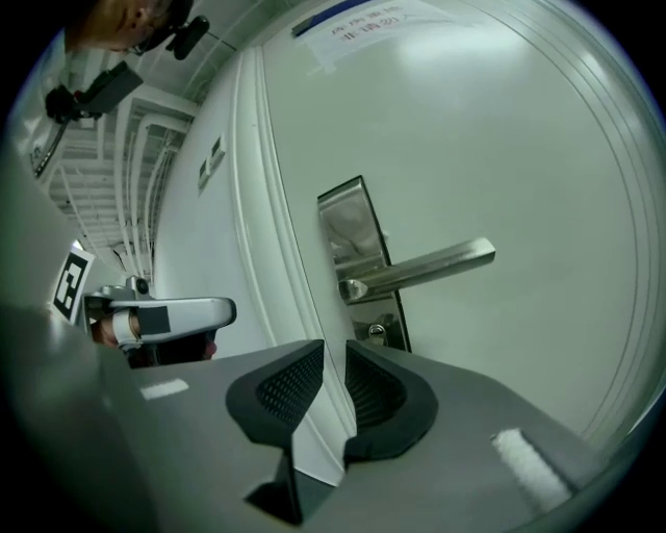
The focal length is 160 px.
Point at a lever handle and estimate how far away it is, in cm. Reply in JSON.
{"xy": [376, 283], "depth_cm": 12.9}
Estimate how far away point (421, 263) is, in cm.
11.3
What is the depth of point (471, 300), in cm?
13.8
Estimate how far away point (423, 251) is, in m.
0.160
